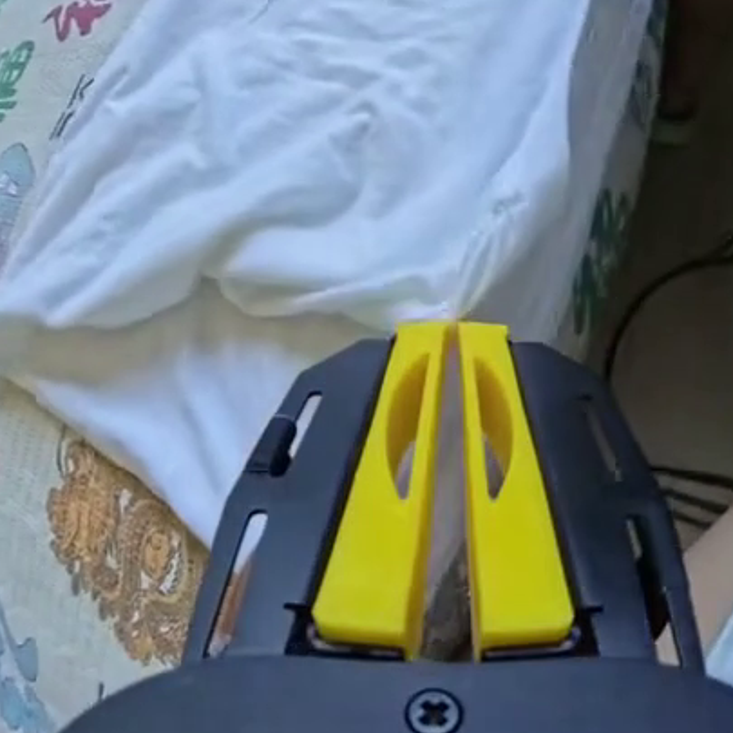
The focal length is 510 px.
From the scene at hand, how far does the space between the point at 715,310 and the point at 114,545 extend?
703 mm

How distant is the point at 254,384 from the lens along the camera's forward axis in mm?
240

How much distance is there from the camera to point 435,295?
20.8 centimetres

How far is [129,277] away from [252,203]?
8.2 centimetres

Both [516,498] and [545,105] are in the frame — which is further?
[545,105]

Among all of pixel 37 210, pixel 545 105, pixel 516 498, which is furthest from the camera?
pixel 37 210

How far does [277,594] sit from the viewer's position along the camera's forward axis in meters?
0.070

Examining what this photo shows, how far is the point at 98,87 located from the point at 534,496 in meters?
0.358

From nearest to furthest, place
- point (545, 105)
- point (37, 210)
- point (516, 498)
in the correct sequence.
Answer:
point (516, 498), point (545, 105), point (37, 210)

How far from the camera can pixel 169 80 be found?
275 mm

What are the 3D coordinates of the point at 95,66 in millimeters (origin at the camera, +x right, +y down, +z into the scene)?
(-220, -222, 322)

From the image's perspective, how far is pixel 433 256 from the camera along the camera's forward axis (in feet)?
0.707

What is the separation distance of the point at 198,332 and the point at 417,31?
0.656ft

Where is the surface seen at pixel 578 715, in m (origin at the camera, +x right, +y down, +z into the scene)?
(0.022, 0.040, 0.046)

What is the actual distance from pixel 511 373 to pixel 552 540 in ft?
0.130

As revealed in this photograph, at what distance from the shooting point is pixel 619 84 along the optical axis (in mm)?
239

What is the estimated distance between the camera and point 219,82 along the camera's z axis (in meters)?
0.267

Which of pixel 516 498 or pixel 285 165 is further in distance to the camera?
pixel 285 165

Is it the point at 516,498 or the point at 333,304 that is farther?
the point at 333,304

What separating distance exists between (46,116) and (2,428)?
236 millimetres

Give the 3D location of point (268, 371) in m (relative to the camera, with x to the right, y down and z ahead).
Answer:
(-0.046, 0.003, 0.239)

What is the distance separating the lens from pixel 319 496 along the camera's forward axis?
8.2 cm

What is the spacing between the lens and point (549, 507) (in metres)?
0.076
